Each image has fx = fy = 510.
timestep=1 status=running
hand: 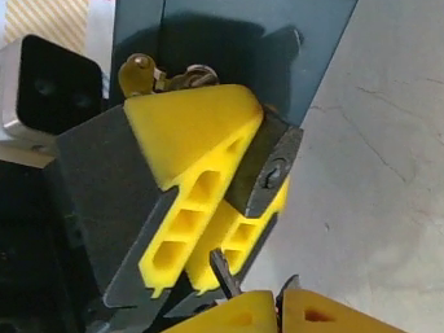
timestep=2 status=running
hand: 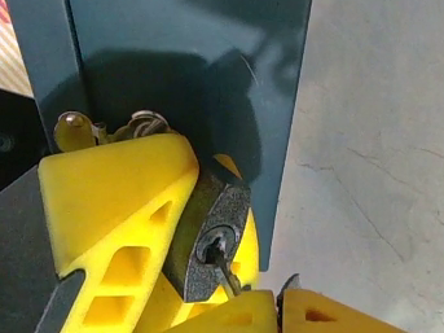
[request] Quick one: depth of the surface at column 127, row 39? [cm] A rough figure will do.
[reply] 12 cm
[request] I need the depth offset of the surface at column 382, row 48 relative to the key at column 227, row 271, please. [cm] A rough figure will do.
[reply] 7 cm
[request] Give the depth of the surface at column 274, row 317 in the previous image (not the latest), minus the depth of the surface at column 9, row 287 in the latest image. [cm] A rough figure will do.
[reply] -5 cm
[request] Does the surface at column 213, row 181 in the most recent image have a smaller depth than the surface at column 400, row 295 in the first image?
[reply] Yes
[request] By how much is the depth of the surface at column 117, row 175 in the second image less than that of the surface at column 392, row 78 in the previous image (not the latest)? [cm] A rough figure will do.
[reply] 9 cm
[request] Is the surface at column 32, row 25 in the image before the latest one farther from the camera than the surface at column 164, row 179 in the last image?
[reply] Yes
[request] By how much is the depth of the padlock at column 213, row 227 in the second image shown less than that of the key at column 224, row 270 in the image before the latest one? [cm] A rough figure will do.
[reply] 4 cm
